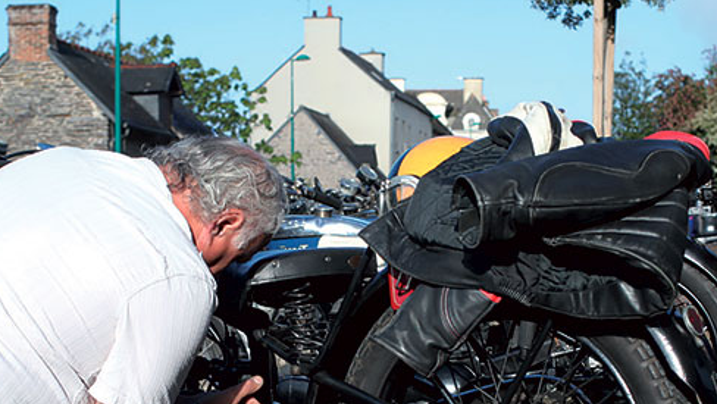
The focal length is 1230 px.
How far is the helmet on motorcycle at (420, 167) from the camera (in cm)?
393.6
